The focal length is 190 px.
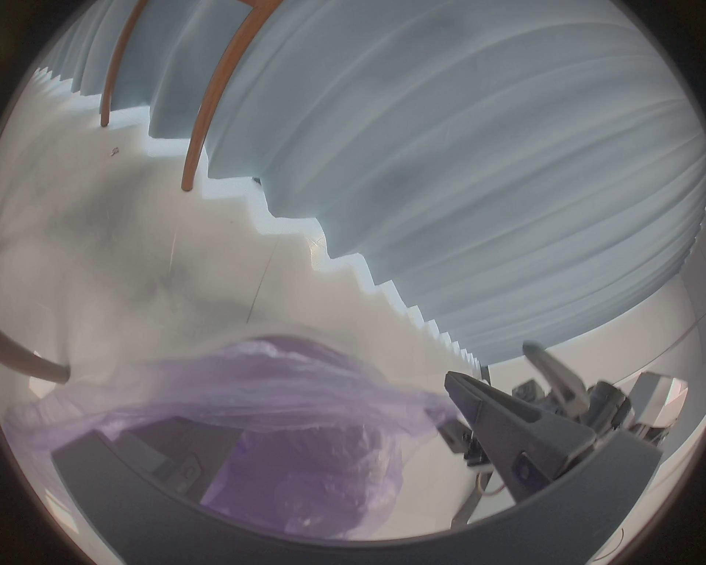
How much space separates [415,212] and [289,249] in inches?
13.47

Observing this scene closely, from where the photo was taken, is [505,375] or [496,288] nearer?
[496,288]

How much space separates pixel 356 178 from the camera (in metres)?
0.44

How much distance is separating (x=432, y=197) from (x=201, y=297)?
50.0cm

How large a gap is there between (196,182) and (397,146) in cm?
49.2

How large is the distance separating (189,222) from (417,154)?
52.8cm

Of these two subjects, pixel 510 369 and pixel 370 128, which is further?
pixel 510 369

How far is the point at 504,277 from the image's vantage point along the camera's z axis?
629mm

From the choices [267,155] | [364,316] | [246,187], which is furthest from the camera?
[364,316]

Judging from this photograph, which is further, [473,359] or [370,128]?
[473,359]

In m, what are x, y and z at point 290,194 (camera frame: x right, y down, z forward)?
(-0.142, -0.206, 0.406)

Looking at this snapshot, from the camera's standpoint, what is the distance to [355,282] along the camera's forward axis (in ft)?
2.22

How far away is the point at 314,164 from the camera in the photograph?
346 mm

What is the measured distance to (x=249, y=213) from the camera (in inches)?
17.85

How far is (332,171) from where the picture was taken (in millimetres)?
374

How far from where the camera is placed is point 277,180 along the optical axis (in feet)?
1.36

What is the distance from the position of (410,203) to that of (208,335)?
0.48 metres

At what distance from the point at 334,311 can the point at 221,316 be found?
0.30 m

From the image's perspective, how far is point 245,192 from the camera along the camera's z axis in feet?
1.53

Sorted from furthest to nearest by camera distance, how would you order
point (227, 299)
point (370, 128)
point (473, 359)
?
1. point (473, 359)
2. point (227, 299)
3. point (370, 128)

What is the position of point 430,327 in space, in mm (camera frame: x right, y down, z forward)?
(448, 257, 1025)

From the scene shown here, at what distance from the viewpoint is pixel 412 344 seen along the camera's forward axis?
2.629 ft

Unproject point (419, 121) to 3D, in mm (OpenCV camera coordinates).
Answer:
(133, -320, 294)
